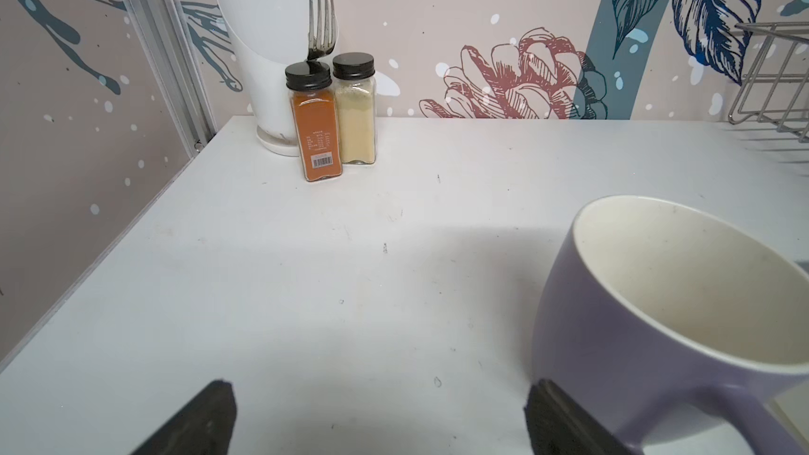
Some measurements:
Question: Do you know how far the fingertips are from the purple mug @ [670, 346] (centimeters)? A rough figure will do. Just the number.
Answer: 9

